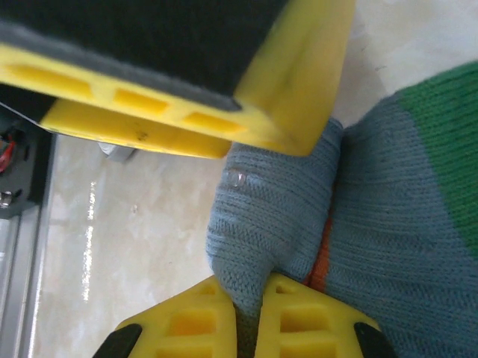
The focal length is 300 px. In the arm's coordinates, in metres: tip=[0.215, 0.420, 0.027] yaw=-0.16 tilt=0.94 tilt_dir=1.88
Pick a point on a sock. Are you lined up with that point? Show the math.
Sock: pixel (276, 209)
Going straight down, the gripper lands at: (263, 292)
Error right in the image ≈ 0.019 m
Error up in the image ≈ 0.022 m
Image right, in the arm's axes = (cos(yaw), sin(yaw)) = (cos(-0.16), sin(-0.16)) = (0.987, -0.159)
Image up, in the arm's axes = (-sin(yaw), cos(yaw)) = (0.159, 0.987)
Move = error right × image right + error up × image up = 0.019 × (0.987, -0.159) + 0.022 × (0.159, 0.987) = (0.022, 0.019) m
New position = tip + move = (0.215, 0.420) + (0.022, 0.019) = (0.237, 0.439) m
Length of the move = √(0.022² + 0.019²) = 0.029 m
Lined up (within 0.02 m)? 0.029 ≥ 0.02, so no
